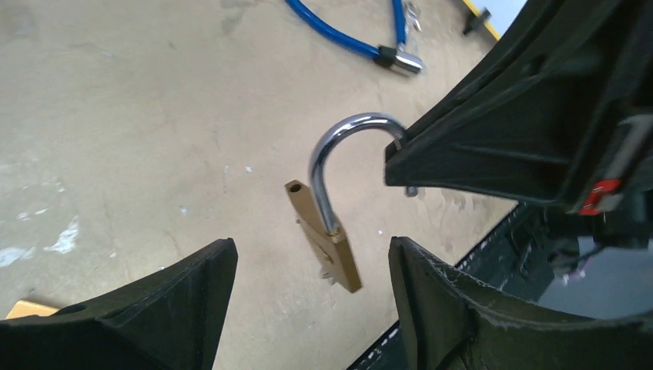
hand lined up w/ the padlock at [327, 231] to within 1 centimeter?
no

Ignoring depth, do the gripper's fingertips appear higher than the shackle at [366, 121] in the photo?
no

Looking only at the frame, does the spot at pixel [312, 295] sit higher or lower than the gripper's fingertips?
lower

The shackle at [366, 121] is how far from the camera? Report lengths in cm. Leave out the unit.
15.1

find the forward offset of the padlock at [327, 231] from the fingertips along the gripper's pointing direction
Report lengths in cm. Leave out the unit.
2.2

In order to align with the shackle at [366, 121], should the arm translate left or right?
right

